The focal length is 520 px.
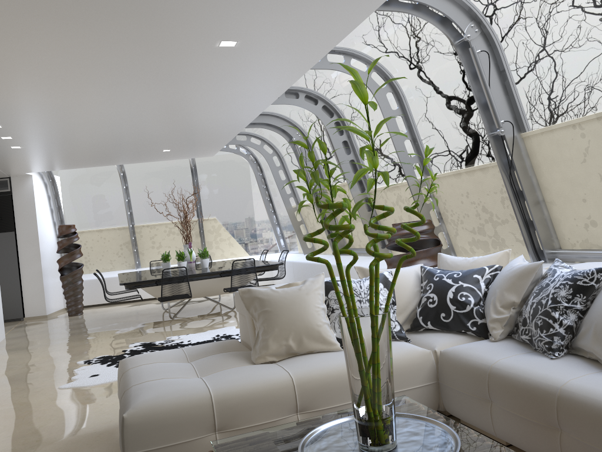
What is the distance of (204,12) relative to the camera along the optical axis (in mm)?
3748

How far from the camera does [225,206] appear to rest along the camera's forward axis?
1211 cm

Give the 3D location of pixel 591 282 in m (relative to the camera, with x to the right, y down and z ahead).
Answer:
(1.51, 0.30, 2.71)

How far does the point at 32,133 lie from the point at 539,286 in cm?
651

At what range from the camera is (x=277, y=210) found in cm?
1209

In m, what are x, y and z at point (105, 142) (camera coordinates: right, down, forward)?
(-3.02, -1.28, 8.05)

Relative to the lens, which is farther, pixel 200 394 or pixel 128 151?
pixel 128 151

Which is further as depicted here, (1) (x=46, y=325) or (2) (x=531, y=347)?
(1) (x=46, y=325)

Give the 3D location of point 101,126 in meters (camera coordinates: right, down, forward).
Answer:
(-2.66, -1.32, 6.97)

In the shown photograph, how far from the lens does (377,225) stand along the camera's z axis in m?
2.06

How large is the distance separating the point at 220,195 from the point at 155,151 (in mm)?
2881

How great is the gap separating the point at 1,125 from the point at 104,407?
13.1 ft

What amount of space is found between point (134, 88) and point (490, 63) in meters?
3.50

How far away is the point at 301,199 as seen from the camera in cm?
1040

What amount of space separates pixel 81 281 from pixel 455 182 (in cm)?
786

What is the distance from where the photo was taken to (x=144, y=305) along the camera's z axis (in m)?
11.0

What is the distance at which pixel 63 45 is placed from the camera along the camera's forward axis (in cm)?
409

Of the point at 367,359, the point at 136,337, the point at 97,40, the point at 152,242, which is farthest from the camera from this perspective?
the point at 152,242

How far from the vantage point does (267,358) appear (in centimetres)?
327

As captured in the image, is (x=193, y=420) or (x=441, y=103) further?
(x=441, y=103)

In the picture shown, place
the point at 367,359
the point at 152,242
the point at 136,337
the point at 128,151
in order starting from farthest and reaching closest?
the point at 152,242, the point at 128,151, the point at 136,337, the point at 367,359

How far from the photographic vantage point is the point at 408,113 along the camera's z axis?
20.2ft

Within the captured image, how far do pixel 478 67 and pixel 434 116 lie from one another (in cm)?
125
